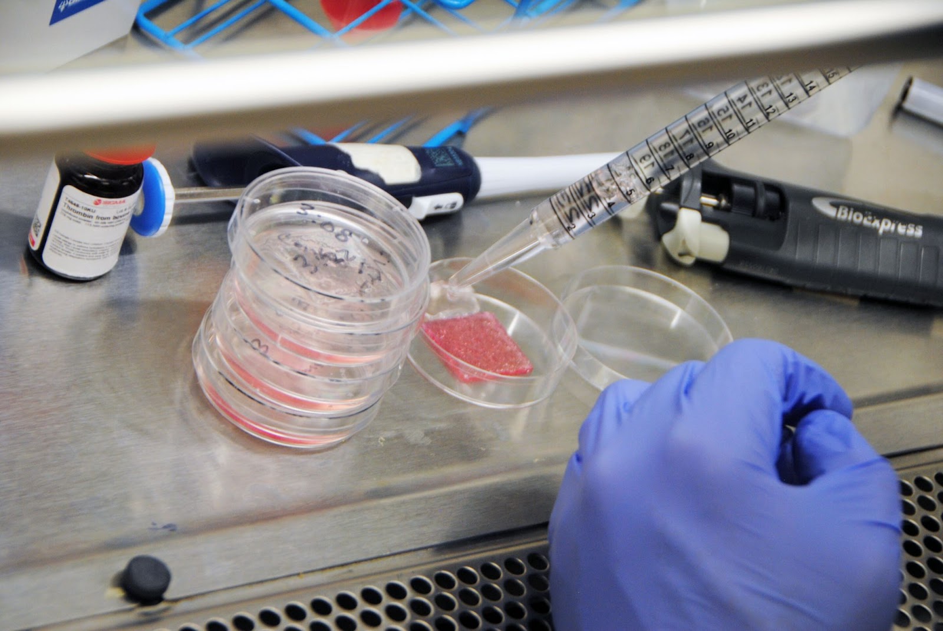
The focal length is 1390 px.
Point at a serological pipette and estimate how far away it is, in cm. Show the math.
Location: (649, 166)
Edge pixels: (448, 285), (847, 67)
Size in the image = sqrt((847 - 448)**2 + (285 - 67)**2) = 455 px
Real size ~ 16.8 cm
Depth = focal length * real size / size in the image = 1390 * 16.8 / 455 = 51.3 cm
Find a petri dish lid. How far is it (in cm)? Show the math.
Location: (637, 323)
Edge pixels: (570, 314), (732, 337)
Size in the image = sqrt((732 - 570)**2 + (337 - 314)**2) = 164 px
Real size ~ 6.6 cm
Depth = focal length * real size / size in the image = 1390 * 6.6 / 164 = 55.9 cm
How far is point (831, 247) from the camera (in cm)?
57.5
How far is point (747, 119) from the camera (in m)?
0.51
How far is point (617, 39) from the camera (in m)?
0.27
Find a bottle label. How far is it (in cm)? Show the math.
Location: (86, 232)
Edge pixels: (49, 268), (139, 191)
Size in the image = sqrt((139 - 49)**2 + (268 - 191)**2) = 118 px
Real size ~ 4.1 cm
Depth = focal length * real size / size in the image = 1390 * 4.1 / 118 = 48.3 cm
